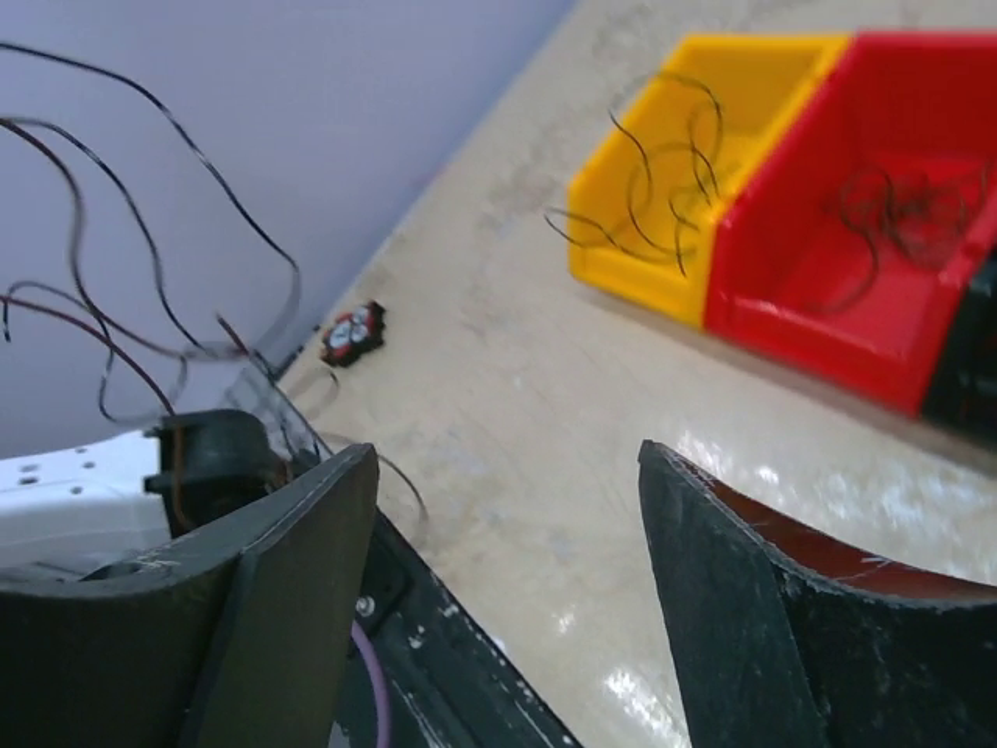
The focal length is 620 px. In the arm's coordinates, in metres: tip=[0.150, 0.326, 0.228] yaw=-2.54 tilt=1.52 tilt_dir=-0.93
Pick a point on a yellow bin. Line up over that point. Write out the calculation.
Yellow bin: at (648, 203)
Where the gripper would land: (756, 638)
Gap right in the image ≈ -0.001 m
Gap up in the image ≈ 0.293 m
Image right, in the arm's axes = (cos(yaw), sin(yaw)) = (cos(-2.54), sin(-2.54)) = (-0.824, -0.566)
Image up, in the arm's axes = (-sin(yaw), cos(yaw)) = (0.566, -0.824)
Move = gap right × image right + gap up × image up = -0.001 × (-0.824, -0.566) + 0.293 × (0.566, -0.824) = (0.167, -0.241) m
Goal = tip + move = (0.150, 0.326) + (0.167, -0.241) = (0.317, 0.085) m
Distance to move = √(0.167² + (-0.241)²) = 0.293 m
Lined up before moving (within 0.02 m)? 0.293 ≥ 0.02, so no
